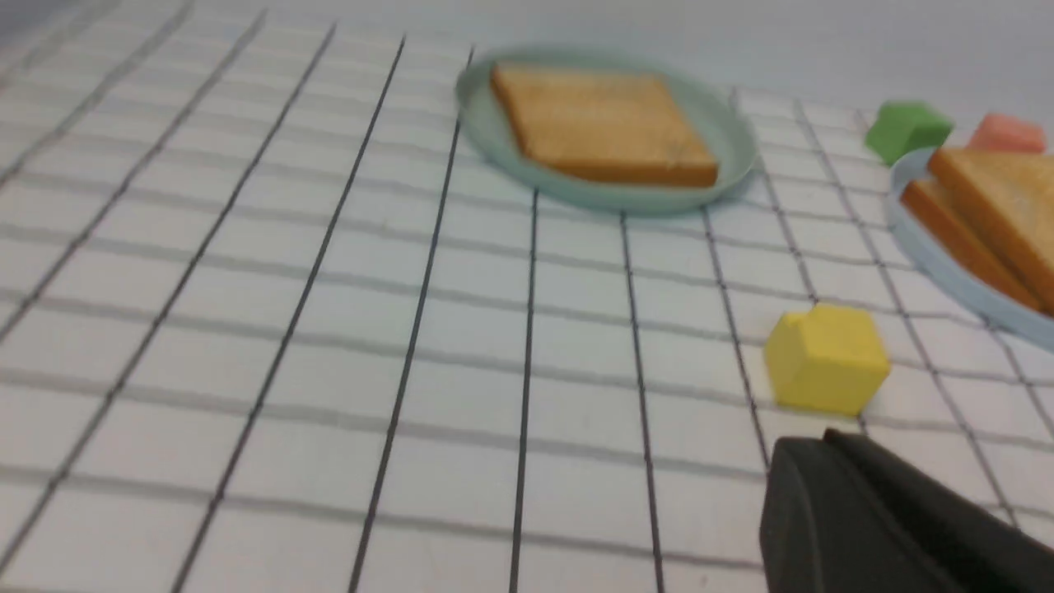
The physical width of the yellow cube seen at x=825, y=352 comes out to 5 centimetres.
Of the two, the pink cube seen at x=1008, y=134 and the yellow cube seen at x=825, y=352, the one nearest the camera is the yellow cube.
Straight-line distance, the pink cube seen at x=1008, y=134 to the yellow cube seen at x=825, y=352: 32 centimetres.
